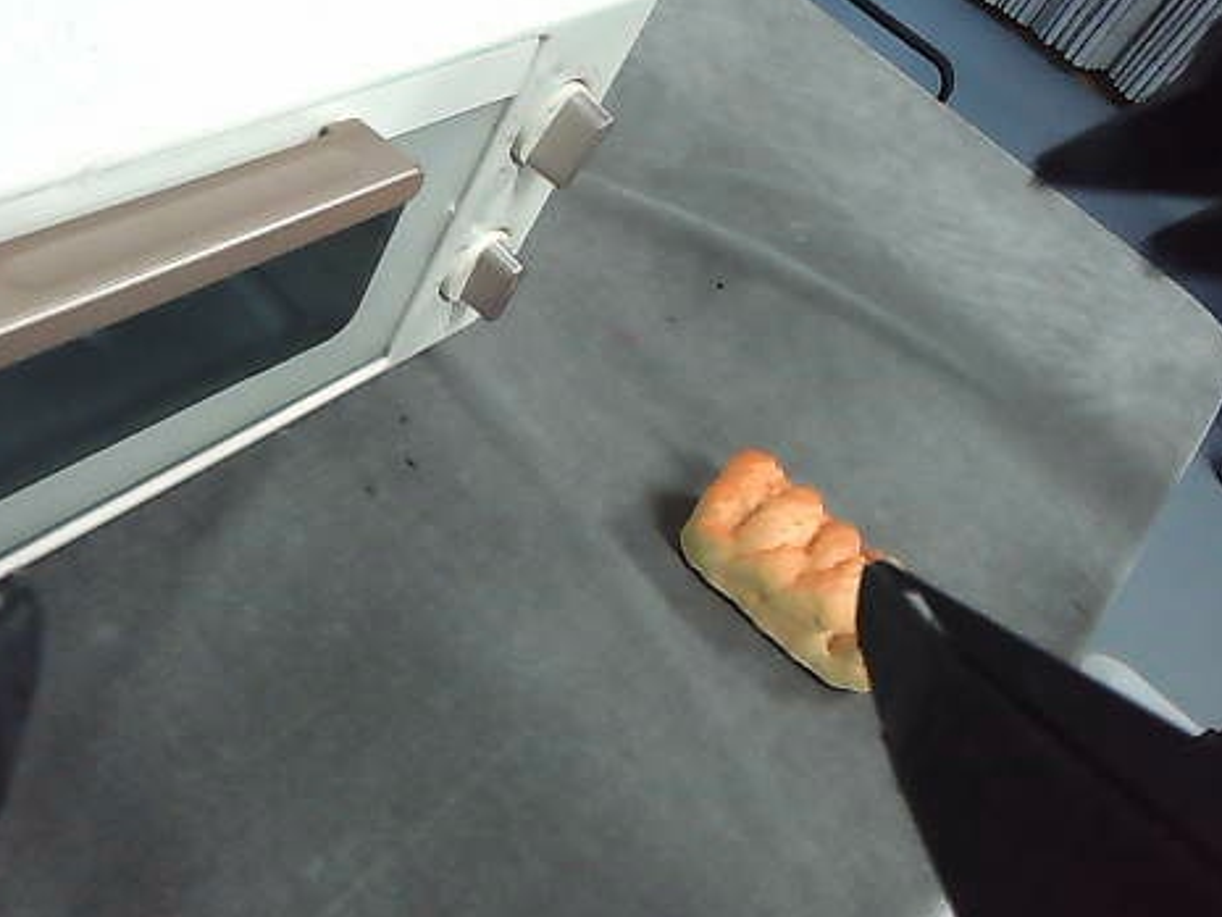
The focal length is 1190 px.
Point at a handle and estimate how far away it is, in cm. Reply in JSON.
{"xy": [151, 243], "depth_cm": 26.4}
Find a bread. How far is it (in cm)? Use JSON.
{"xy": [789, 560], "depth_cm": 48.2}
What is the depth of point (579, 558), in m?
0.50
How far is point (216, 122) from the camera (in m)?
0.28
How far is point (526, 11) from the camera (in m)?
0.37
